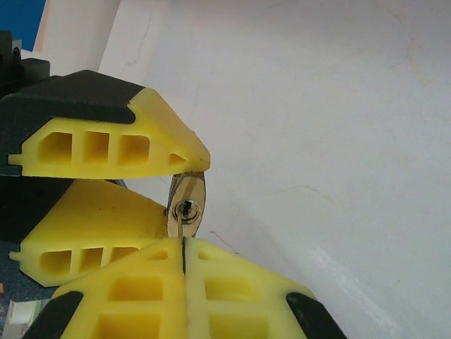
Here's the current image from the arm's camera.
Question: i need the depth for the padlock at x=187, y=206
Round it.
Answer: The camera is 12 cm from the padlock at x=187, y=206.

